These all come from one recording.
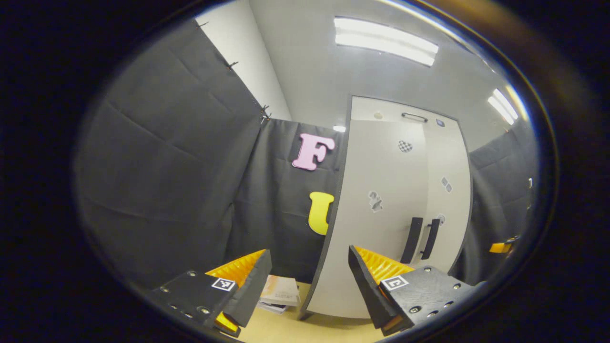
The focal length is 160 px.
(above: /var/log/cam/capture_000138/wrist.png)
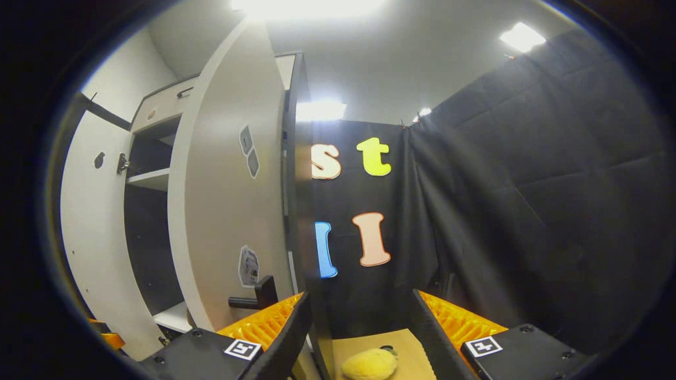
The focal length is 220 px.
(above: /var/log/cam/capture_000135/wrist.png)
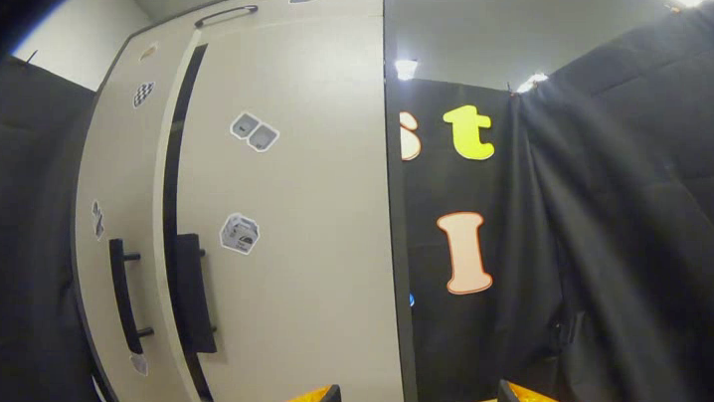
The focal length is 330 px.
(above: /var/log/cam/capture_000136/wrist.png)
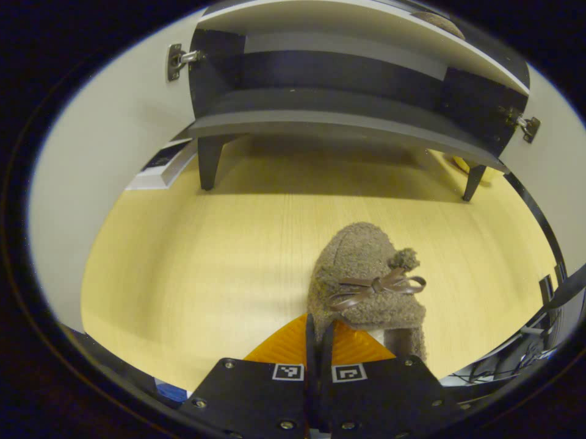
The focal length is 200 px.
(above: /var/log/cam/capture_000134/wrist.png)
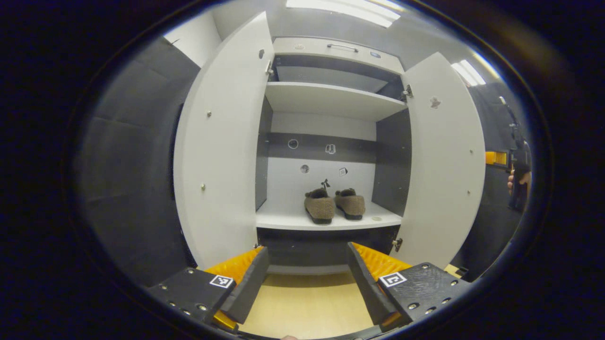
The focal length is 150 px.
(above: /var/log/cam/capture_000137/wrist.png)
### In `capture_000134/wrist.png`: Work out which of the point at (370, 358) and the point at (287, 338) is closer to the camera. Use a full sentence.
Between the point at (287, 338) and the point at (370, 358), the nearer to the camera turns out to be the point at (370, 358).

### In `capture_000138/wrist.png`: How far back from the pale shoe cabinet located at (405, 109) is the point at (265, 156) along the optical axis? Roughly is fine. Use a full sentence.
The range offset of the point at (265, 156) beyond the pale shoe cabinet located at (405, 109) is 64 cm.

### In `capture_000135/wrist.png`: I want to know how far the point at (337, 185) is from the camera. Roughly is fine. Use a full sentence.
The estimated depth of the point at (337, 185) from the camera is 104 cm.

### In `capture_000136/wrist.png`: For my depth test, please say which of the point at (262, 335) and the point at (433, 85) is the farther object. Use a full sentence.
In terms of distance to the camera, between the point at (262, 335) and the point at (433, 85) the larger belongs to the point at (433, 85).

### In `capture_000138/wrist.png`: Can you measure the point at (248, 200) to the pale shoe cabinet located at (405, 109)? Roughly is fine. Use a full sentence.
The pale shoe cabinet located at (405, 109) lies at a distance from the point at (248, 200) of about 108 cm.

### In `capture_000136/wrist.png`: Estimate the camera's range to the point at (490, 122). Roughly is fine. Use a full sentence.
Seen from the camera, the point at (490, 122) lies at a depth of 115 cm.

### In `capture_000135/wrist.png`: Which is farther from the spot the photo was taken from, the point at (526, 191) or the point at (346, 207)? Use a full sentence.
Between the point at (526, 191) and the point at (346, 207), the greater distance from the camera belongs to the point at (346, 207).

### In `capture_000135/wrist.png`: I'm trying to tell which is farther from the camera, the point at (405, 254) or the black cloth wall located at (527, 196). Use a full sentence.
Looking at the point at (405, 254) and the black cloth wall located at (527, 196), the one further back is the point at (405, 254).

